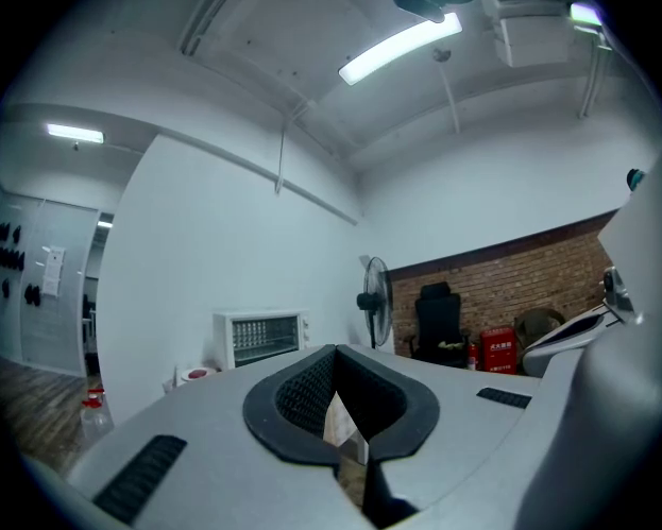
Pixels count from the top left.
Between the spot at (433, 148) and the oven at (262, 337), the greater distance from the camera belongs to the spot at (433, 148).
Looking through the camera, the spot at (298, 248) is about 4 feet away.
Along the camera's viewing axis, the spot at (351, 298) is 6 feet out.
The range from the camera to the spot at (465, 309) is 5 feet.
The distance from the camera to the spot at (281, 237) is 4 feet.
